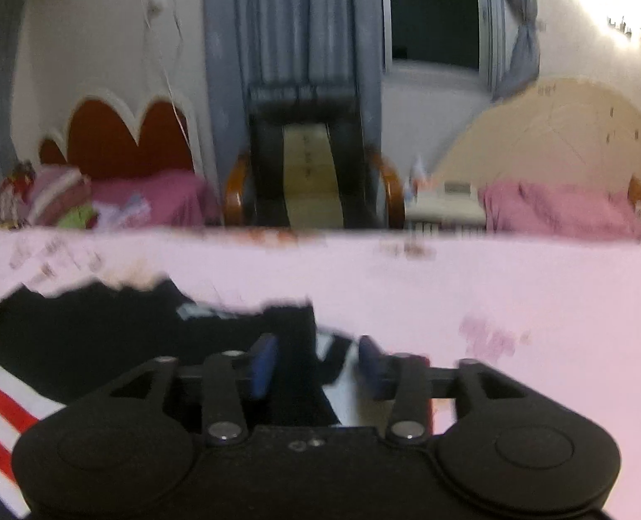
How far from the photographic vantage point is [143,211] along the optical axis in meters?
1.116

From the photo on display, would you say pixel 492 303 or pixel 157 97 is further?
pixel 157 97

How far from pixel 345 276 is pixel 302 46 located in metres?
1.225

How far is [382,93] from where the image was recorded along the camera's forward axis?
1.251 metres

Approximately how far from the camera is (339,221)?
1063mm

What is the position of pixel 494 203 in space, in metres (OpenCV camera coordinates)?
(0.760, -0.253, 1.193)

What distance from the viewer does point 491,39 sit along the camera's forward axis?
1.014 meters

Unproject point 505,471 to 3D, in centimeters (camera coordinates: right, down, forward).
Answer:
(3.5, 3.9, 4.0)

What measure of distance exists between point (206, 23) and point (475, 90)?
4.151ft

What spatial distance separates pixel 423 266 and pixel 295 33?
125.2cm

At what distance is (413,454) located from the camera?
1.93 inches

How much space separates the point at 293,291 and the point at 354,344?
7.2 cm

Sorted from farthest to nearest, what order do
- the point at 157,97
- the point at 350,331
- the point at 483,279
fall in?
the point at 157,97
the point at 483,279
the point at 350,331

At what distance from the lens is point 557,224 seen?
0.999 m

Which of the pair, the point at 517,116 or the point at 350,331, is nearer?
the point at 350,331

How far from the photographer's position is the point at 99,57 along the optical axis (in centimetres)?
112.8

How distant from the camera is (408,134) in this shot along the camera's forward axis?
1332 mm

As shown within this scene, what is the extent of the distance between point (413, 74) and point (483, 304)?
4.436 feet

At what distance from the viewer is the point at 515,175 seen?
1.259 metres

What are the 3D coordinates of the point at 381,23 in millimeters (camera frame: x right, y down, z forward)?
(257, -995, 1011)

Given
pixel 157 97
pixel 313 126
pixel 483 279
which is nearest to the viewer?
pixel 483 279

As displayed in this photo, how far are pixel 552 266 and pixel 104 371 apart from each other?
1.227ft

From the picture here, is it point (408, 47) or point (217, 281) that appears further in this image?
point (408, 47)
